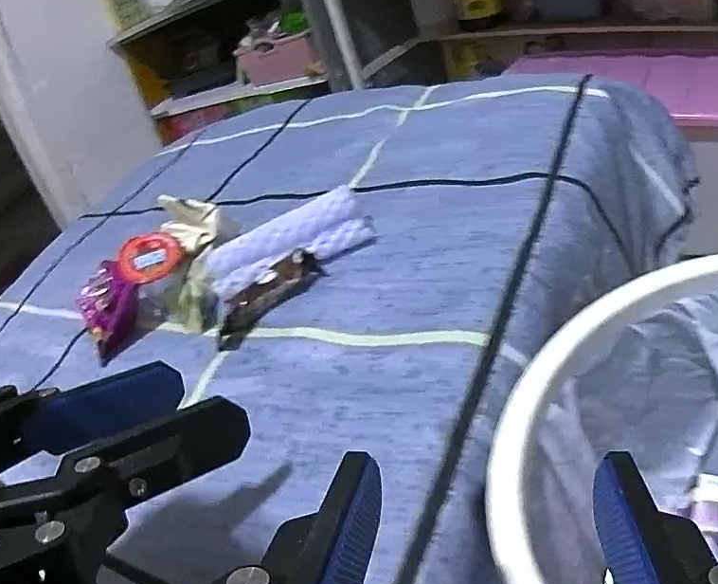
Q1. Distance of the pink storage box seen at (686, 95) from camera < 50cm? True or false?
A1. false

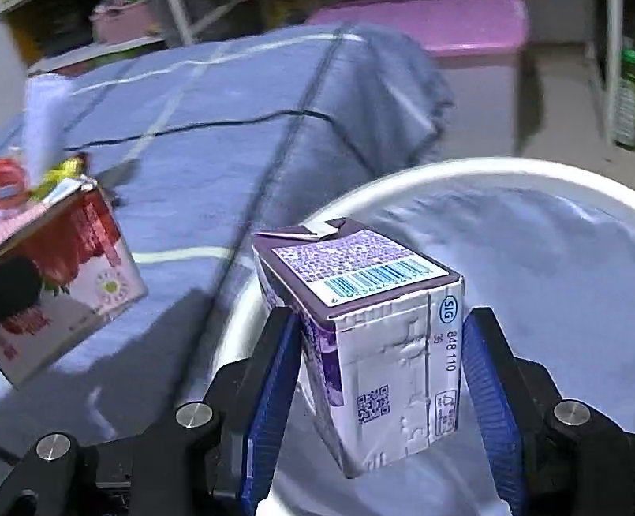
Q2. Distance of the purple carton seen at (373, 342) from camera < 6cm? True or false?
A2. false

